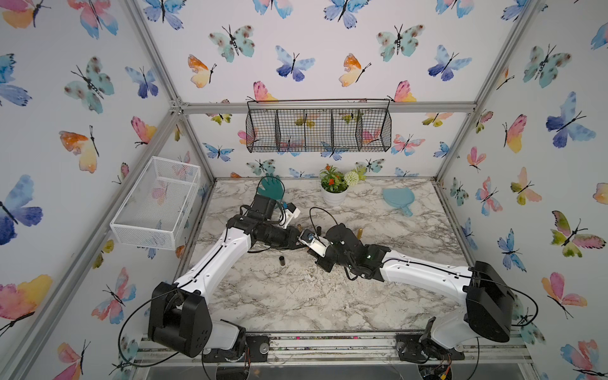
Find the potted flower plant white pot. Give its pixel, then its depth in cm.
(335, 184), 100.5 cm
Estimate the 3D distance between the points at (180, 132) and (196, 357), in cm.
87.9
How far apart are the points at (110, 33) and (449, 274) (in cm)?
106.3
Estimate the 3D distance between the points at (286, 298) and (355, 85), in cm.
83.4
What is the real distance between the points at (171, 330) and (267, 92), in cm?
83.0
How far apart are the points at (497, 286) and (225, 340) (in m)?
0.62
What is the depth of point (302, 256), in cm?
96.4
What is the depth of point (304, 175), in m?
1.27
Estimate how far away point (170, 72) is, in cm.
86.8
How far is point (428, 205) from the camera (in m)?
1.13
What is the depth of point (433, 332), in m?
0.64
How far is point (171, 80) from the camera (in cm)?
88.4
